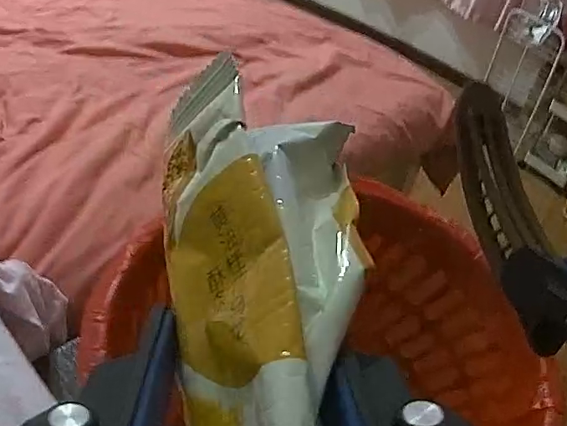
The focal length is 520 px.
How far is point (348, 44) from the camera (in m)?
1.185
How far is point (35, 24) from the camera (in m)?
1.117
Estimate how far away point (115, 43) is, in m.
1.071
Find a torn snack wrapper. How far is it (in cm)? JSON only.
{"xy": [266, 256], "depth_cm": 10.1}
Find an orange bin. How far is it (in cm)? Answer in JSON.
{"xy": [433, 309], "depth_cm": 35.9}
